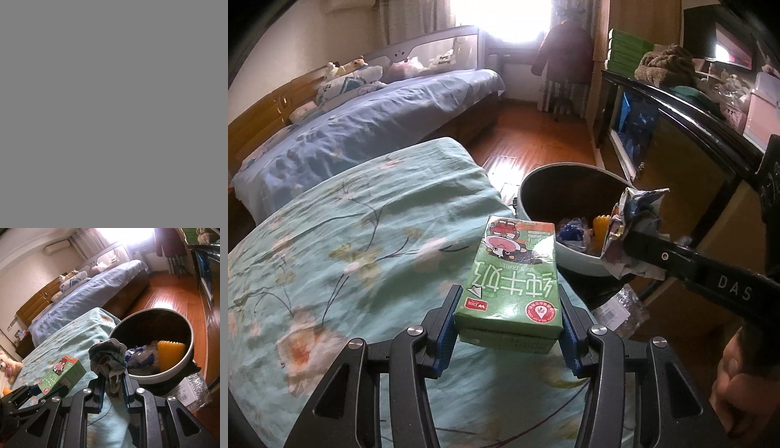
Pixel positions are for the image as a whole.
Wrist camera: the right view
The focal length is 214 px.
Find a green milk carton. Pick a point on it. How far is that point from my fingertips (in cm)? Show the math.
Where the fingertips would meet: at (507, 292), depth ≈ 13.1 cm
Green milk carton: at (515, 275), depth ≈ 10.7 cm
Ahead = object depth - fingertip depth = 10.7 - 13.1 = -2.4 cm
Right of the fingertips ≈ 0.4 cm
Down from the fingertips ≈ -1.5 cm
Total distance = √(ahead² + right² + down²) = √((-2.4)² + 0.4² + (-1.5)²) = 2.9 cm
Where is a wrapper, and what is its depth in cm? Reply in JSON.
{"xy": [632, 227], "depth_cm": 13.1}
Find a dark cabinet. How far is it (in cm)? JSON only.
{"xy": [675, 144], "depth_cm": 33.4}
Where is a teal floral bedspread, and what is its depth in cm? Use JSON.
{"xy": [348, 248], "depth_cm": 18.4}
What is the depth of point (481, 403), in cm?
10.5
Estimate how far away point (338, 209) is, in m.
0.225
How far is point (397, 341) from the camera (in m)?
0.067
